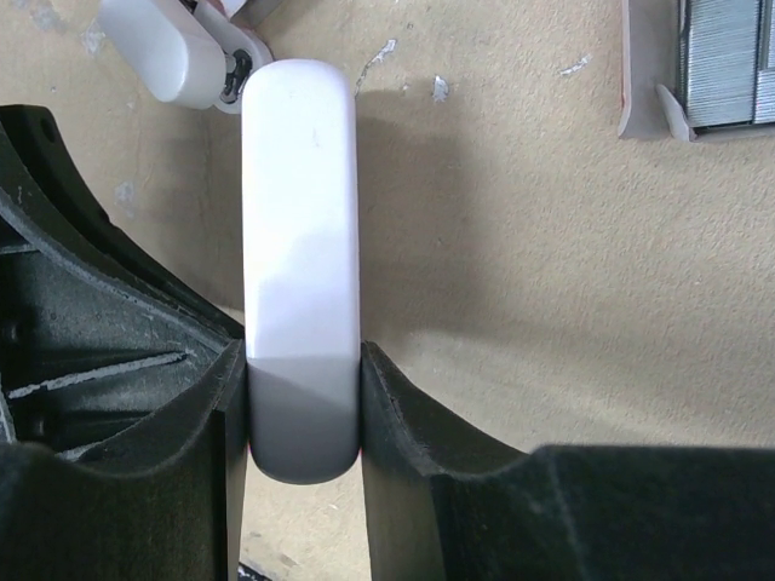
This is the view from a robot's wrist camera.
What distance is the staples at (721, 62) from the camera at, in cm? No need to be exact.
It's 12 centimeters away.
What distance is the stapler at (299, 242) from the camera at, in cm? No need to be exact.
It's 12 centimeters away.
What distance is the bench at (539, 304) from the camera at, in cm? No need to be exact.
It's 16 centimeters away.
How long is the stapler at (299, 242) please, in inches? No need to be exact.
4 inches end to end.
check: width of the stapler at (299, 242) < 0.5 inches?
no
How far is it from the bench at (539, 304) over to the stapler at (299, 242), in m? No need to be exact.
approx 0.08 meters
